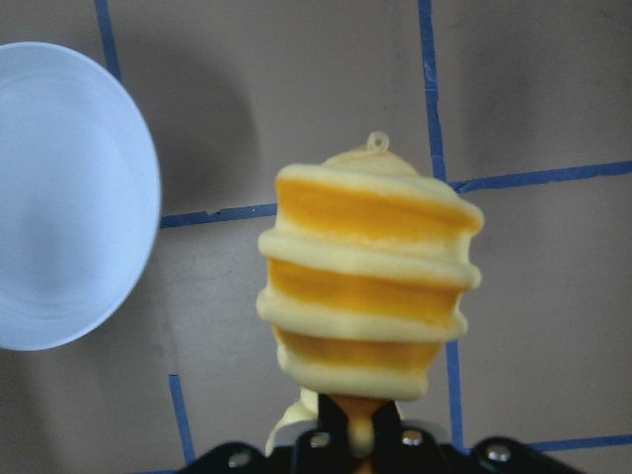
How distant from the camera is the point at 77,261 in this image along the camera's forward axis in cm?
38.5

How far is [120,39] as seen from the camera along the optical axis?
0.354m

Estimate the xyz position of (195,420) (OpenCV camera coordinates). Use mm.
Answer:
(-117, 172, 420)

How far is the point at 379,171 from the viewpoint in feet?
0.401

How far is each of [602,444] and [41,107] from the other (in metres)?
0.553

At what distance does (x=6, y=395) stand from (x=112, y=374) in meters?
0.109

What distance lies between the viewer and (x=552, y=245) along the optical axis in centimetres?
37.1

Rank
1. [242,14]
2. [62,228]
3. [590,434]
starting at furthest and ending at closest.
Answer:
[590,434], [62,228], [242,14]

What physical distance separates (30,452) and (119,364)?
0.454 feet

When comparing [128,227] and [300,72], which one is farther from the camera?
[128,227]

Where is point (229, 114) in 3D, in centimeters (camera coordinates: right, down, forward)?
(-7.3, -9.5, 36.1)

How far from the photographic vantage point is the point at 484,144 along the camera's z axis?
14.07 inches

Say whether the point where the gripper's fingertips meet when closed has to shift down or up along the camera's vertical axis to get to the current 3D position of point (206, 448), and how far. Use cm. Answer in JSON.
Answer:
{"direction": "down", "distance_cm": 14.1}

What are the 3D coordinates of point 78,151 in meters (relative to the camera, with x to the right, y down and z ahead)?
(-0.195, -0.066, 0.365)

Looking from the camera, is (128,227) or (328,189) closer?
(328,189)

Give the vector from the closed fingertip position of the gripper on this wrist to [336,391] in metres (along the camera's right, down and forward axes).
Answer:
(-0.007, -0.017, -0.037)

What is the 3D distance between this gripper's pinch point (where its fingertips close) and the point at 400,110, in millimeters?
255

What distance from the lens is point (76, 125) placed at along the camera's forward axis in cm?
35.8

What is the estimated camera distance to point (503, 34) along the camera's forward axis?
13.39 inches

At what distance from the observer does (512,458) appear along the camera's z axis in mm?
102

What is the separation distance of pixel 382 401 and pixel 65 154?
0.340m

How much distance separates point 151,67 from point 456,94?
238mm

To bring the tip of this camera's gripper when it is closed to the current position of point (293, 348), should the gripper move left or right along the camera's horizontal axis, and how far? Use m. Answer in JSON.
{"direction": "left", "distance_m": 0.018}

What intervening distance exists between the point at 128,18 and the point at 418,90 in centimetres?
23.0

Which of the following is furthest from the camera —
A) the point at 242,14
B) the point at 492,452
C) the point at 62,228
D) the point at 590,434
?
the point at 590,434

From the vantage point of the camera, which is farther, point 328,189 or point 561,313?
point 561,313

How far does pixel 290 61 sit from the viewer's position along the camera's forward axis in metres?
0.351
